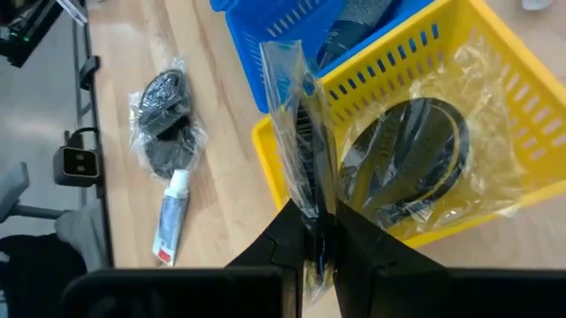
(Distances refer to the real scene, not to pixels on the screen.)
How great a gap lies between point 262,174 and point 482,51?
0.604 ft

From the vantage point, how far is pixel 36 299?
0.637 m

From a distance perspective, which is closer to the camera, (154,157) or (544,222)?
(544,222)

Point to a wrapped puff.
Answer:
(304, 147)

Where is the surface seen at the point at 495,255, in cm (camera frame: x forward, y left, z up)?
(16.9, -12.6, -5.7)

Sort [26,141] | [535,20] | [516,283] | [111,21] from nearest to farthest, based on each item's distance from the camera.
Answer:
[516,283] → [535,20] → [111,21] → [26,141]

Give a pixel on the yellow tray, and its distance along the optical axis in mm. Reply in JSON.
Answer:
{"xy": [494, 62], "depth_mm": 149}

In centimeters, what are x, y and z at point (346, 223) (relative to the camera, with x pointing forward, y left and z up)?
(8.0, -1.7, -1.8)

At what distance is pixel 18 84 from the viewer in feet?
10.119

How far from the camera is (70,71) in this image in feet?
8.320

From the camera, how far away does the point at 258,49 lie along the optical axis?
9.61 inches

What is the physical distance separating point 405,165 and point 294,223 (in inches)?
3.95

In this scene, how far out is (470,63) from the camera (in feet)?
0.524

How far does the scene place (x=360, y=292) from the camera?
0.214 feet

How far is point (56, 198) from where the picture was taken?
2.249 m

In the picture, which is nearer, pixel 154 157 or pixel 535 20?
pixel 535 20

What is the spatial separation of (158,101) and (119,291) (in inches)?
13.12

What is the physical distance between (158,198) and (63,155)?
0.506 feet

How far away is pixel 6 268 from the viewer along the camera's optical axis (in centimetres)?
64.9
